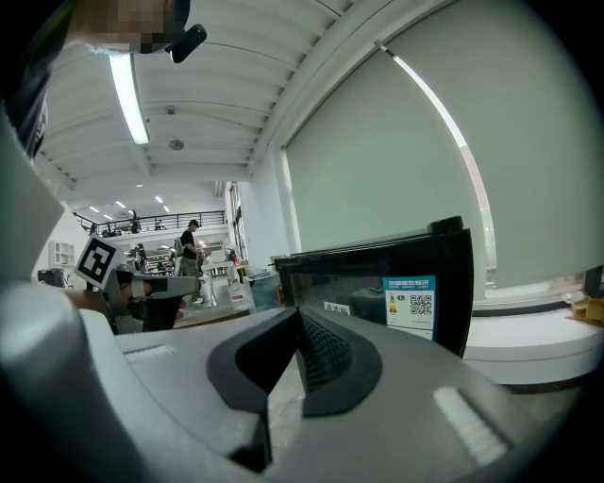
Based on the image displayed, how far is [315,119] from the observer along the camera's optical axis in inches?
57.12

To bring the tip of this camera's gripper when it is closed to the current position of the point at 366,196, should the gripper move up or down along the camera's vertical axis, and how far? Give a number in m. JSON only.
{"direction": "up", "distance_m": 0.417}

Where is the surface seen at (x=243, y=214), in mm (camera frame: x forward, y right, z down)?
(3502, -1440, -633)

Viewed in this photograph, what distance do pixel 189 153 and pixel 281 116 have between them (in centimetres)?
177.9

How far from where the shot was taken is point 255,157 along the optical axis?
2418 mm

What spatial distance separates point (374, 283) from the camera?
20.8cm

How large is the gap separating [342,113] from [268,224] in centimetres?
181.8

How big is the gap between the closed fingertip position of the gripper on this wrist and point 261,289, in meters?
1.689

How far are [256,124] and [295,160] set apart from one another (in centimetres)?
93.6

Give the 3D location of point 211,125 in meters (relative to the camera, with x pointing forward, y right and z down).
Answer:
(1.595, -1.317, -1.696)

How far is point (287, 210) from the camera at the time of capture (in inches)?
75.48

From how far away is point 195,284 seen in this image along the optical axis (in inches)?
7.50

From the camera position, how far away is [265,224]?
240.6 cm

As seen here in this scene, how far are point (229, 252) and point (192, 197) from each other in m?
2.493

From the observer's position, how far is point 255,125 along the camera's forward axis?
6.106 feet

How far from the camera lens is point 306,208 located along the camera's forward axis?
180.5 cm

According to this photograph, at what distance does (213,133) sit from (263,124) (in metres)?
0.813

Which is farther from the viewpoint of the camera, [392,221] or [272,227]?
[272,227]

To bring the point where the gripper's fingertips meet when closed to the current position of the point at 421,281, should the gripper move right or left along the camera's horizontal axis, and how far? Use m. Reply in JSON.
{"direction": "right", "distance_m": 0.171}

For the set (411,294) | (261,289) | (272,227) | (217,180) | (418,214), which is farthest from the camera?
(217,180)

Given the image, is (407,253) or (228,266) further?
(228,266)

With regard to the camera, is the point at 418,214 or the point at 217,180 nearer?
the point at 418,214

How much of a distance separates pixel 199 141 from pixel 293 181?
174.8 centimetres

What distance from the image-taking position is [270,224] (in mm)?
2251

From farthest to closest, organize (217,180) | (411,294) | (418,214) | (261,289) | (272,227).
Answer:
1. (217,180)
2. (272,227)
3. (261,289)
4. (418,214)
5. (411,294)

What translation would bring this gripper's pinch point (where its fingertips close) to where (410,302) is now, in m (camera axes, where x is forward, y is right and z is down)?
(0.059, 0.166, 0.038)

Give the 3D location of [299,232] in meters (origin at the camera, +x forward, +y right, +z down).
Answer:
(1.974, -0.005, -0.093)
